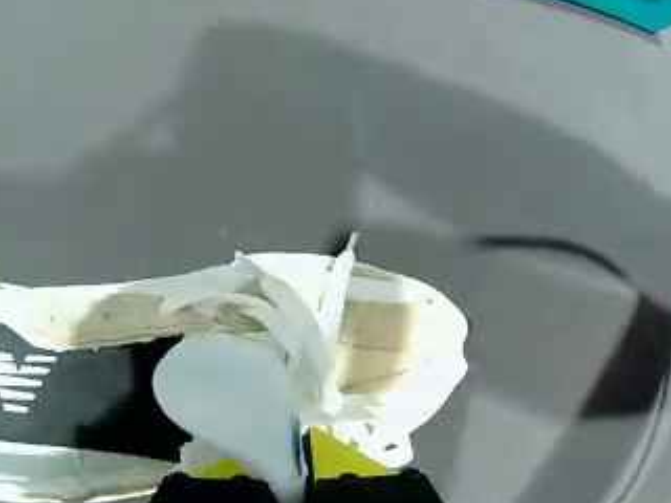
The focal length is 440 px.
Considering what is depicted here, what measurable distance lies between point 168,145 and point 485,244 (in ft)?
0.647

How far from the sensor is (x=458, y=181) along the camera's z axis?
271mm

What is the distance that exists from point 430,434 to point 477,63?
0.821ft

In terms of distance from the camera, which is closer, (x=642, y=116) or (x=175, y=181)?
(x=175, y=181)

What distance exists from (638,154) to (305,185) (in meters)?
0.324

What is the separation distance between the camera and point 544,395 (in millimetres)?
279

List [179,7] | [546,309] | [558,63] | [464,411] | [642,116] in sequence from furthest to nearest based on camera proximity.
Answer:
[642,116] → [558,63] → [546,309] → [464,411] → [179,7]

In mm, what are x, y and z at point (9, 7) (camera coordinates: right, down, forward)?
(-200, -160, 194)

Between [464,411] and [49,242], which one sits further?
[464,411]

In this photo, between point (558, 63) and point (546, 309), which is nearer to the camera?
point (546, 309)

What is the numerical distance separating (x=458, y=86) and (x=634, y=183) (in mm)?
200

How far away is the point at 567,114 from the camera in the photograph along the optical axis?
312 millimetres

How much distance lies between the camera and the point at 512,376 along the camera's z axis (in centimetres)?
27.1

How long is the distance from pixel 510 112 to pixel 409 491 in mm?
279

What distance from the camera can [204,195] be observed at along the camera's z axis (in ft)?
0.733

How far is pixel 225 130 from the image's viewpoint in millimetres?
230

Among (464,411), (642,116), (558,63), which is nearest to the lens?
(464,411)

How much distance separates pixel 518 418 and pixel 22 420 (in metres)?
0.293

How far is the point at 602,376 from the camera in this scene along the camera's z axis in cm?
30.0

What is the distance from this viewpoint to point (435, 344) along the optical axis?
19.6 cm

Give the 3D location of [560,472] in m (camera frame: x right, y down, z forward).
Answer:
(0.178, 0.166, 0.281)

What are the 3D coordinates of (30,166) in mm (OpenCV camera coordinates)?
(-162, -48, 195)

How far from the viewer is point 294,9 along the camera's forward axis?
0.250 meters
